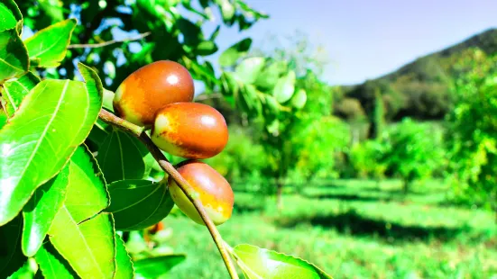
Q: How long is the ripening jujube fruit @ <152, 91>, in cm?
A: 3.3cm or so.
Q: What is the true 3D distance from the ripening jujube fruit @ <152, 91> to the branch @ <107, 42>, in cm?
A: Just about 16.5cm.
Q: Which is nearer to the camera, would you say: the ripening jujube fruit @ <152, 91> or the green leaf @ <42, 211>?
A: The green leaf is closer.
